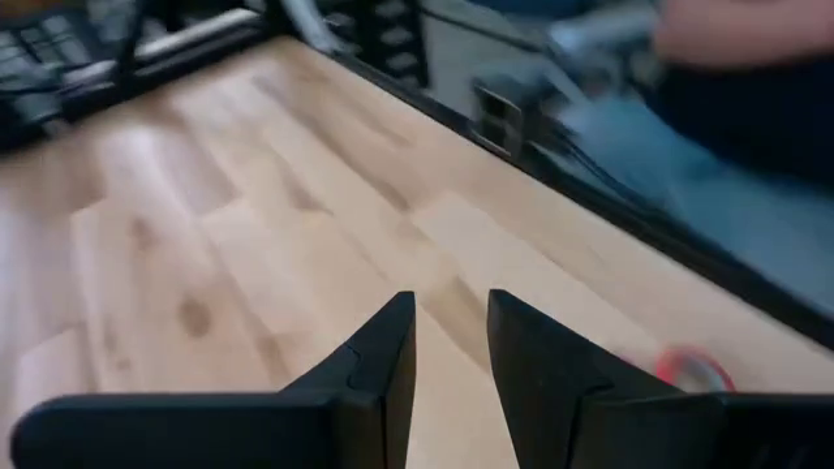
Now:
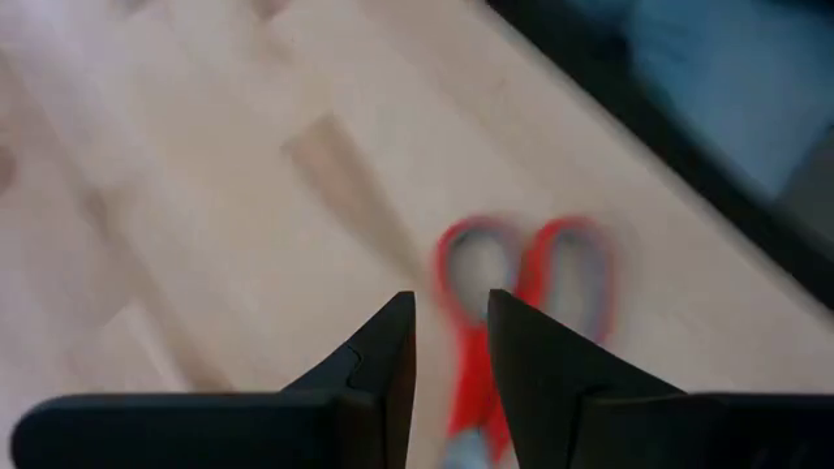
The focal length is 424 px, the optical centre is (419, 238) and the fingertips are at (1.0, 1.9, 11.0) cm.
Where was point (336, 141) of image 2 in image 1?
[463, 292]
